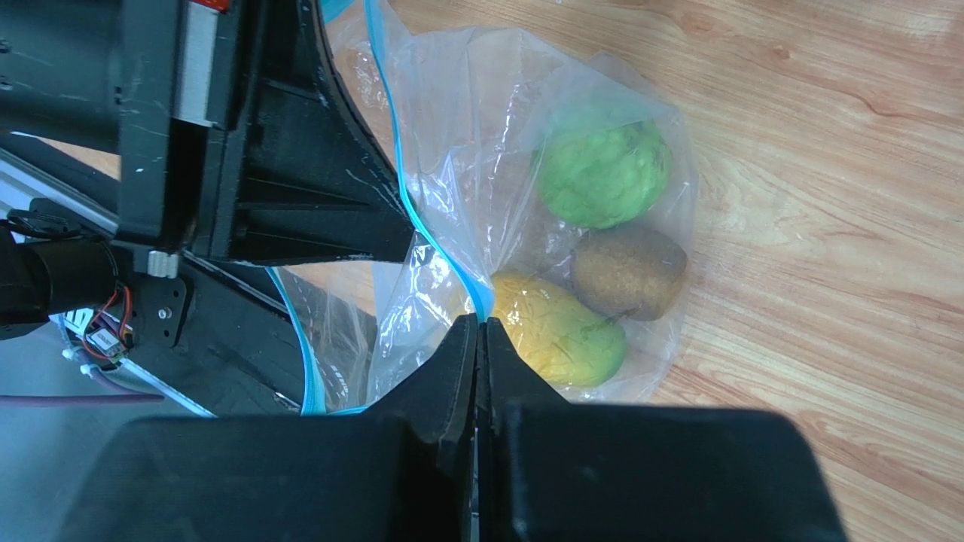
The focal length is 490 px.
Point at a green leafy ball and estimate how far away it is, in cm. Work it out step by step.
Location: (604, 168)
Edge pixels: (533, 162), (667, 181)
Span in pixels = √((667 − 533)² + (181 − 162)²) = 135 px
Real span ≈ 8.1 cm
Distance = focal length × real span ÷ span in pixels = 490 × 8.1 ÷ 135 = 29.4 cm
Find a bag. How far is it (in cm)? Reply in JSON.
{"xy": [593, 275], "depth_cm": 29.4}
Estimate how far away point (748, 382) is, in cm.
30.3
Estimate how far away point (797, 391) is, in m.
0.295
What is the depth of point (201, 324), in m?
0.430
